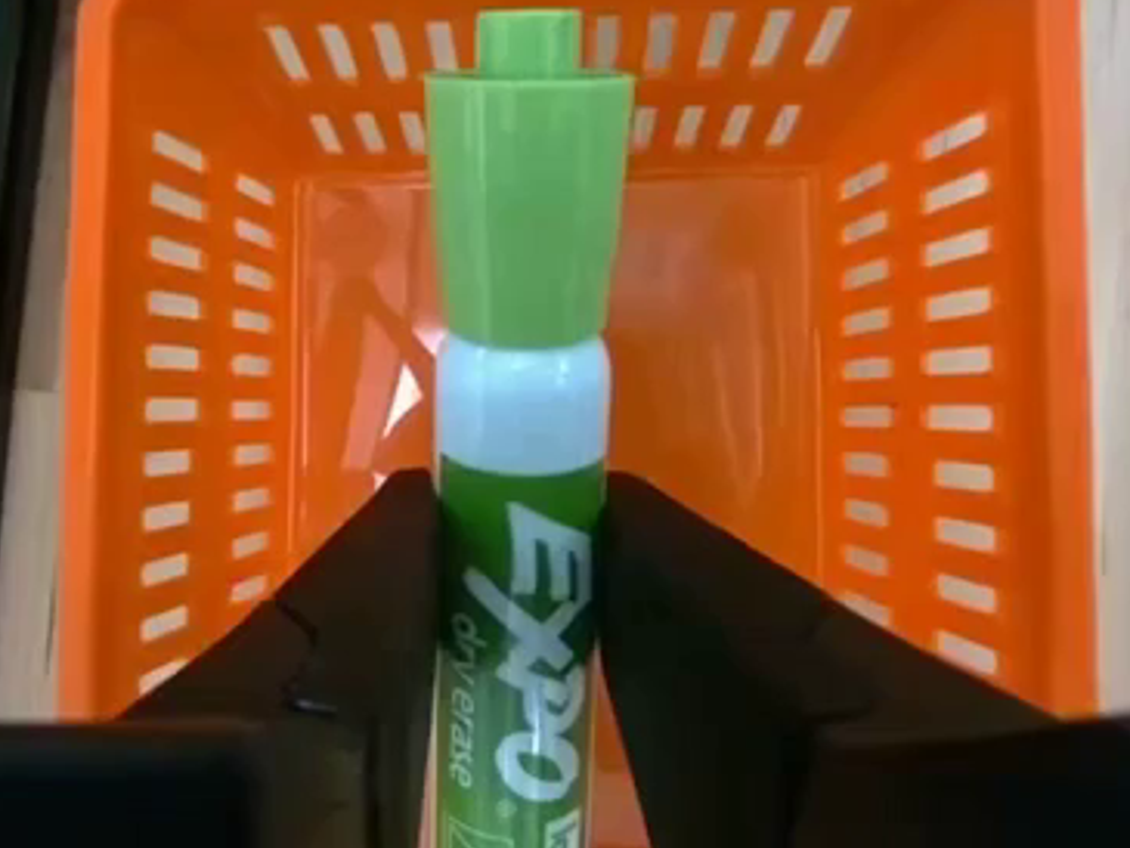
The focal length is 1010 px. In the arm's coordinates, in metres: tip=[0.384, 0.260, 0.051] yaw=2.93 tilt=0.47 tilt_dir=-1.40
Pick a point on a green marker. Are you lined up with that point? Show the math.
Green marker: at (534, 249)
Spot straight below the gripper: (523, 524)
Gap right in the image ≈ 0.004 m
Gap up in the image ≈ 0.025 m
Image right, in the arm's axes = (cos(yaw), sin(yaw)) = (cos(2.93), sin(2.93)) = (-0.978, 0.210)
Image up, in the arm's axes = (-sin(yaw), cos(yaw)) = (-0.210, -0.978)
Move = gap right × image right + gap up × image up = 0.004 × (-0.978, 0.210) + 0.025 × (-0.210, -0.978) = (-0.009, -0.024) m
Goal = tip + move = (0.384, 0.260) + (-0.009, -0.024) = (0.375, 0.236) m
Length of the move = √((-0.009)² + (-0.024)²) = 0.026 m
Lined up (within 0.02 m)? 0.026 ≥ 0.02, so no
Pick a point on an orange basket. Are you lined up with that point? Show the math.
Orange basket: at (162, 372)
Spot straight below the gripper: (523, 524)
Gap right in the image ≈ -0.048 m
Gap up in the image ≈ 0.017 m
Image right, in the arm's axes = (cos(yaw), sin(yaw)) = (cos(2.93), sin(2.93)) = (-0.978, 0.210)
Image up, in the arm's axes = (-sin(yaw), cos(yaw)) = (-0.210, -0.978)
Move = gap right × image right + gap up × image up = -0.048 × (-0.978, 0.210) + 0.017 × (-0.210, -0.978) = (0.043, -0.027) m
Goal = tip + move = (0.384, 0.260) + (0.043, -0.027) = (0.427, 0.233) m
Length of the move = √(0.043² + (-0.027)²) = 0.051 m
Lined up (within 0.02 m)? 0.051 ≥ 0.02, so no
